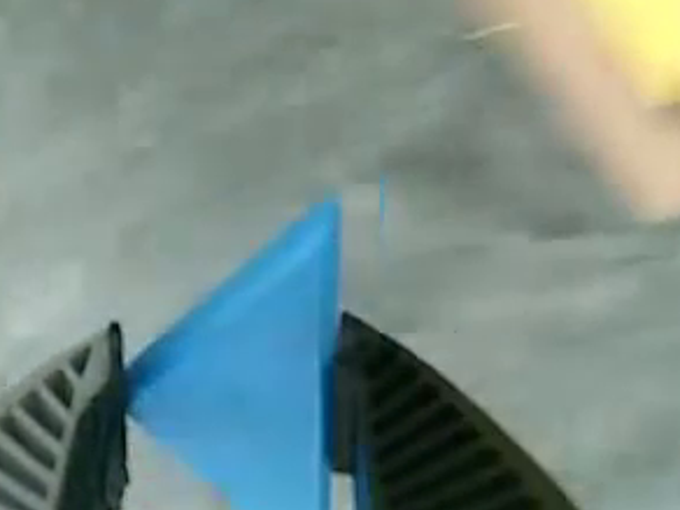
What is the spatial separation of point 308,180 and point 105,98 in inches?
1.18

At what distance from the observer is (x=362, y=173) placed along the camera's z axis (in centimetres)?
14.7

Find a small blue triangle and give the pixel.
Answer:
(248, 387)

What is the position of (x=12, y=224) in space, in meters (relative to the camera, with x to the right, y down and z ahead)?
(-0.046, -0.004, 0.145)

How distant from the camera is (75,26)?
0.133 m

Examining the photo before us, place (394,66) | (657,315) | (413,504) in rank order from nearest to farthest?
1. (413,504)
2. (394,66)
3. (657,315)

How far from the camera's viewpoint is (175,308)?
15.4 cm

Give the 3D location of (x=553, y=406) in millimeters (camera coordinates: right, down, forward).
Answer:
(33, 24, 169)

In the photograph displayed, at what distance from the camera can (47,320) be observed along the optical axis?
0.152 meters

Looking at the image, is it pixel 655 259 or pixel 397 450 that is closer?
pixel 397 450

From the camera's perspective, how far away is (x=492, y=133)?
146mm

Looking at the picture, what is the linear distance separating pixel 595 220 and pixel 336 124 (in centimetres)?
4.1

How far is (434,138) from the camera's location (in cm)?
14.5

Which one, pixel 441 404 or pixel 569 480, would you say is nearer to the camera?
pixel 441 404

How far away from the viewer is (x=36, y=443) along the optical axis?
0.104 metres

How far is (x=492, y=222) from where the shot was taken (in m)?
0.153

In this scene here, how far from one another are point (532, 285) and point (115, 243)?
0.202 feet

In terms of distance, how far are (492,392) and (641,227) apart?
0.034 m
